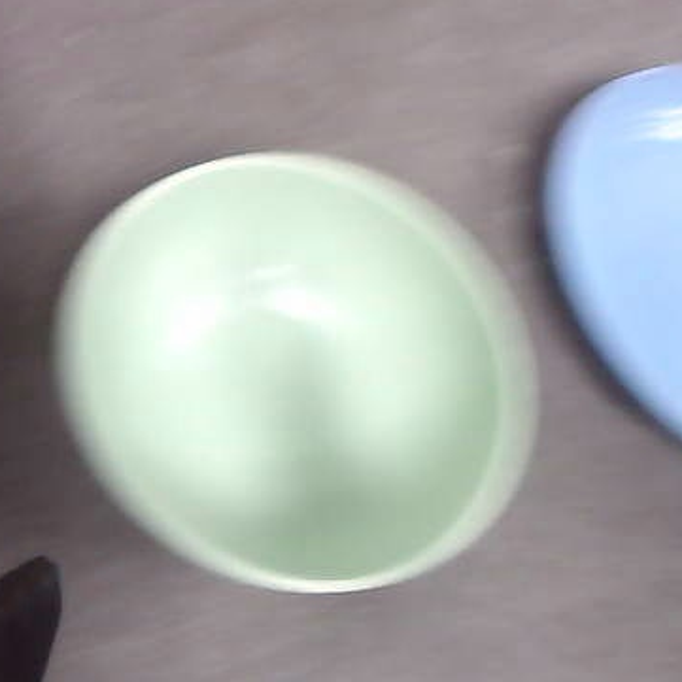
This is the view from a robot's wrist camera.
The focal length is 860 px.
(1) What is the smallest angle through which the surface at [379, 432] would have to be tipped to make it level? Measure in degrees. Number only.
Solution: 31
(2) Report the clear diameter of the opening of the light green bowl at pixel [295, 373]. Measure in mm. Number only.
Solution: 131
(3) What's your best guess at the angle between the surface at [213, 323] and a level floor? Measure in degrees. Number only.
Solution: 35
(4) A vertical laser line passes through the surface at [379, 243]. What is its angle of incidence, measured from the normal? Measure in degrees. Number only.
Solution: 62
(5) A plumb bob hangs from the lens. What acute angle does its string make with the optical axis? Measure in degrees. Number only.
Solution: 28
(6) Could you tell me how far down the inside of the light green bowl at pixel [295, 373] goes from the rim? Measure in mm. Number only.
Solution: 51
